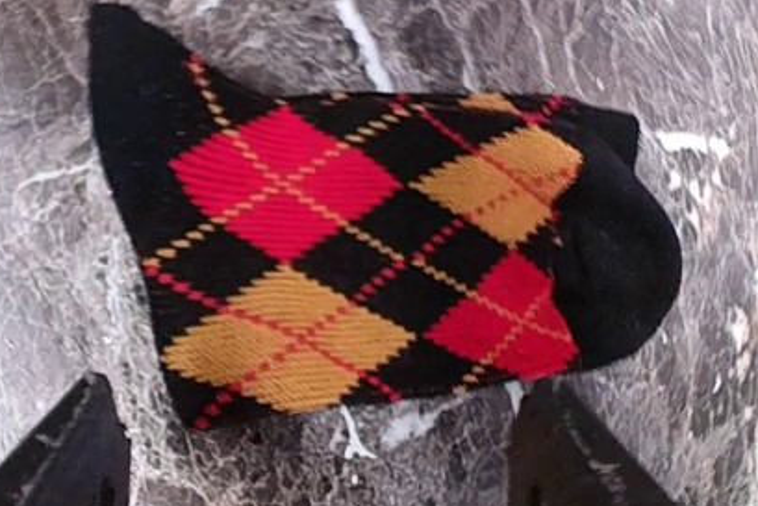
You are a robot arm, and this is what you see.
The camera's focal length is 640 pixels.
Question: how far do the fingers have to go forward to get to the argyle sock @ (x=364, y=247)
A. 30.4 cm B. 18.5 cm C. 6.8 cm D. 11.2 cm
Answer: C. 6.8 cm

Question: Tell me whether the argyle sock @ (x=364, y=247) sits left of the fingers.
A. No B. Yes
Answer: A. No

